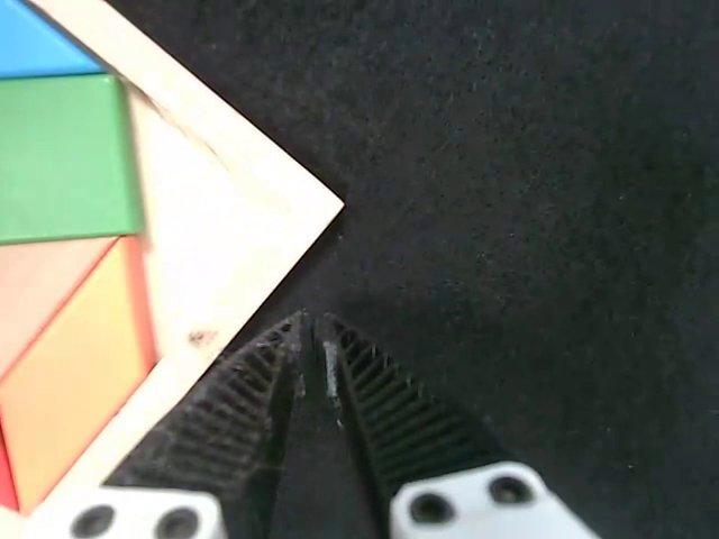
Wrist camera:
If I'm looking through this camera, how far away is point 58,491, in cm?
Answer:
13 cm
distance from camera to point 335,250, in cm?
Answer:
14 cm
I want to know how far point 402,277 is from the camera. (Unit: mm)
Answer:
141 mm
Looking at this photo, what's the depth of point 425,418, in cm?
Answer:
10 cm
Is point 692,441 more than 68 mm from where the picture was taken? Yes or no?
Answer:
yes
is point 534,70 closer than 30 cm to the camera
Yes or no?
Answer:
yes
